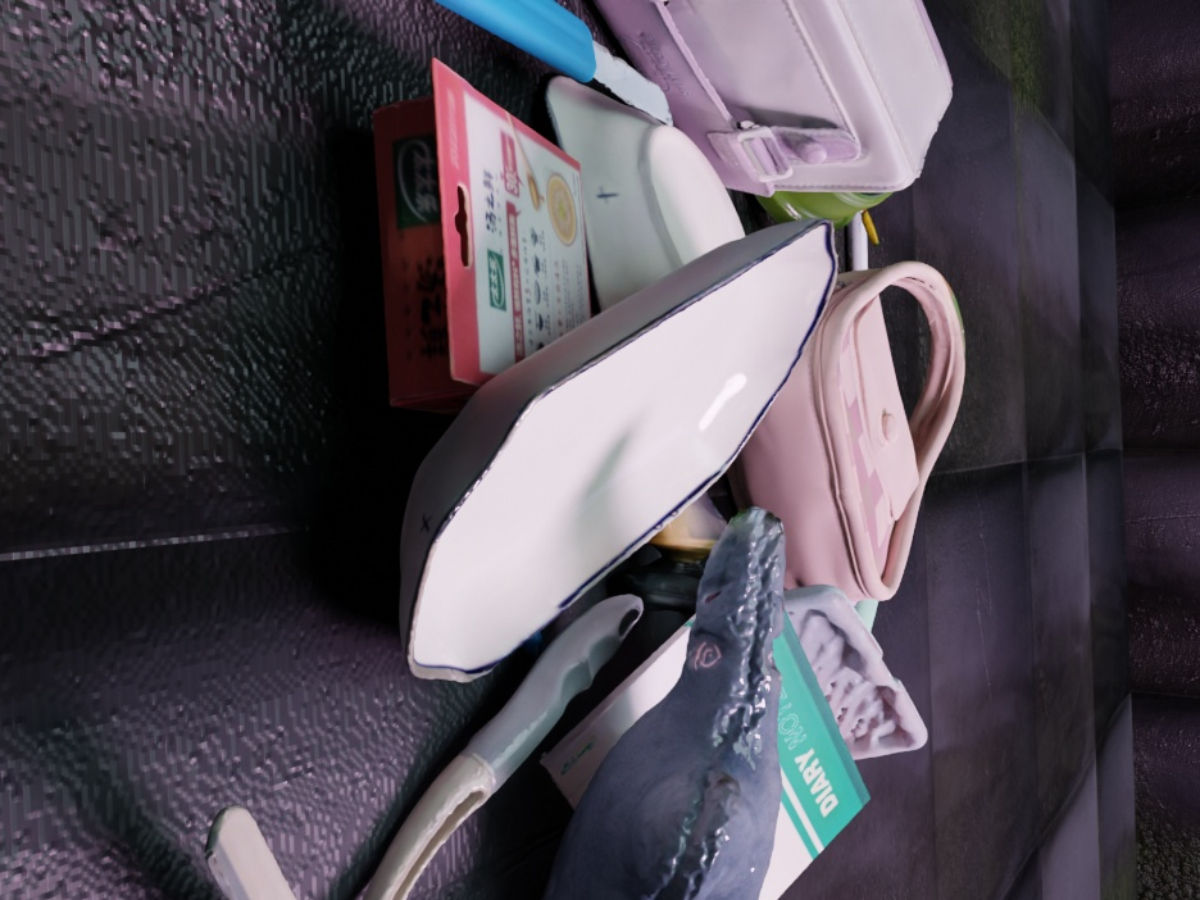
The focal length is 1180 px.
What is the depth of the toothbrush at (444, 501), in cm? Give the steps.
Edges: (490, 379), (470, 680)
Actual size parallel to the image plane ≈ 12.7 cm
Size in the image = sqrt((490 - 470)^2 + (680 - 379)^2) = 302 px
Distance = focal length * actual size / size in the image = 1180 * 12.7 / 302 = 49.6 cm
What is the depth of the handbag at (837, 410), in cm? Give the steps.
Edges: (903, 262), (794, 587)
Actual size parallel to the image plane ≈ 22.5 cm
Size in the image = sqrt((903 - 794)^2 + (587 - 262)^2) = 343 px
Distance = focal length * actual size / size in the image = 1180 * 22.5 / 343 = 77.4 cm
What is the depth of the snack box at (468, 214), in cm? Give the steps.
Edges: (432, 58), (453, 410)
Actual size parallel to the image plane ≈ 13.7 cm
Size in the image = sqrt((453 - 432)^2 + (410 - 58)^2) = 353 px
Distance = focal length * actual size / size in the image = 1180 * 13.7 / 353 = 45.8 cm
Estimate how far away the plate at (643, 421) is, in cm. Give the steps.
Edges: (401, 599), (832, 241)
Actual size parallel to the image plane ≈ 23.0 cm
Size in the image = sqrt((832 - 401)^2 + (599 - 241)^2) = 560 px
Distance = focal length * actual size / size in the image = 1180 * 23.0 / 560 = 48.5 cm
